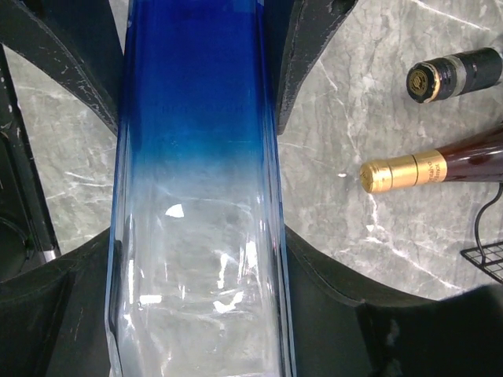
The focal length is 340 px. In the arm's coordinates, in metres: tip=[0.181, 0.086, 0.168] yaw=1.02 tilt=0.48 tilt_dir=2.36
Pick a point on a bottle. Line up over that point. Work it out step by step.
Bottle: at (500, 66)
Going straight down, the gripper lands at: (200, 229)
Error right in the image: about 0.212 m
Error up in the image: about 0.061 m
Image right, in the arm's axes = (cos(yaw), sin(yaw)) = (cos(1.02), sin(1.02)) = (0.523, 0.852)
Image up, in the arm's axes = (-sin(yaw), cos(yaw)) = (-0.852, 0.523)
Move = error right * image right + error up * image up = 0.212 * (0.523, 0.852) + 0.061 * (-0.852, 0.523) = (0.059, 0.213) m
Target = tip + move = (0.181, 0.086) + (0.059, 0.213) = (0.240, 0.299) m
Distance to move = sqrt(0.059^2 + 0.213^2) = 0.221 m
Lined up already (within 0.02 m)? 0.221 >= 0.02, so no
